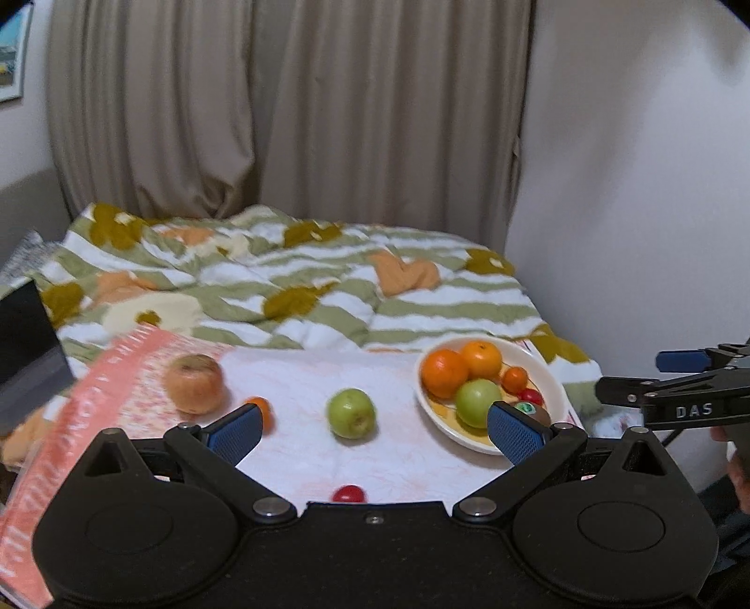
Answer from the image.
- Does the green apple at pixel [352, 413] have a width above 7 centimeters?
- nope
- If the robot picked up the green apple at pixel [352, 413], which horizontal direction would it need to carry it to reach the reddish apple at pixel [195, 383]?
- left
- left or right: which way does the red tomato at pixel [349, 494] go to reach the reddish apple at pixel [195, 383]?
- left
